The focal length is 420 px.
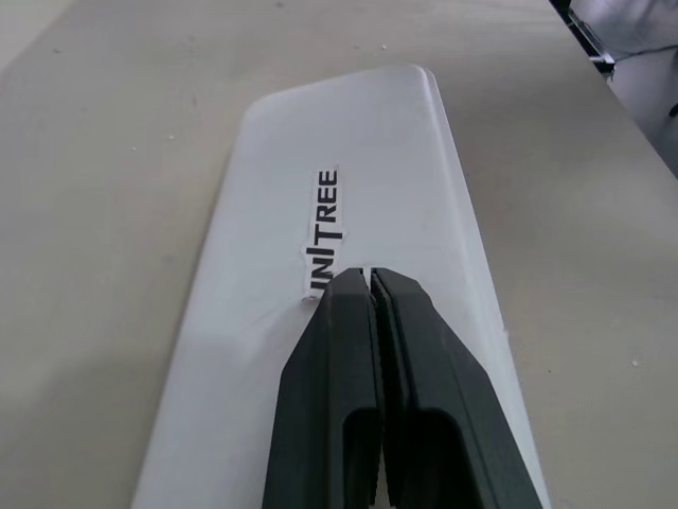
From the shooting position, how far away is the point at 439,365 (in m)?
0.065

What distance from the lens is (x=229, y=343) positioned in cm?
10.4

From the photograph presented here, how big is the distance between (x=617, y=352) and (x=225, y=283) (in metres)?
0.112

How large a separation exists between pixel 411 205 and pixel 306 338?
0.202ft

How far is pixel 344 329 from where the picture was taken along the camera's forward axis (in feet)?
0.228

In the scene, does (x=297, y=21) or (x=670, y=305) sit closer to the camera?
(x=670, y=305)

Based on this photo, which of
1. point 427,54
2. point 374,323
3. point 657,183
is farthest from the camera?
point 427,54

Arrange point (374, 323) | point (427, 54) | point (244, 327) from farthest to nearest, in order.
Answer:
point (427, 54) > point (244, 327) > point (374, 323)

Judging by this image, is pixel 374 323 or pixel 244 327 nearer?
pixel 374 323

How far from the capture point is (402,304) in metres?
0.075

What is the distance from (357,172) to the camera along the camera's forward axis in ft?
0.426

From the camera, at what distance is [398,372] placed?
0.211 feet

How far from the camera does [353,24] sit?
0.259 m

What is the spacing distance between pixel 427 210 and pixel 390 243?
0.051 feet

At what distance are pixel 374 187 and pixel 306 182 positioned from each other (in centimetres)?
2.2

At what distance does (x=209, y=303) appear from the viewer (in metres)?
0.115

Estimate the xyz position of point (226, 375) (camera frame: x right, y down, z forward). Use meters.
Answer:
(-0.026, 0.028, 0.098)

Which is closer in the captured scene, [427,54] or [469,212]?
[469,212]

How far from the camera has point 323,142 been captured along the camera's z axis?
0.142m

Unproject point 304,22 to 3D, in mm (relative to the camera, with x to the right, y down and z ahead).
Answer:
(-21, -149, 262)

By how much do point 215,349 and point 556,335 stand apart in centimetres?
9.2

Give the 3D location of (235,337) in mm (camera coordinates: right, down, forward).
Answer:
(-25, 20, 104)
